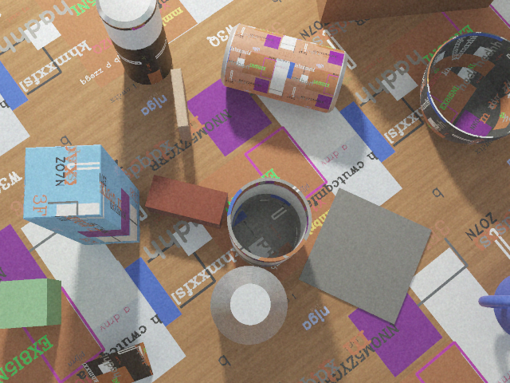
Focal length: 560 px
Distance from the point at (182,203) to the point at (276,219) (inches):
4
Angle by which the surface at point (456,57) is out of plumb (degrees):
17
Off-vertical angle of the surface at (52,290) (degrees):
0
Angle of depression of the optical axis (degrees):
78
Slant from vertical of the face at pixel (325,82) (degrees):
61
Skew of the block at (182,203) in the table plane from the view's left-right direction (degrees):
14
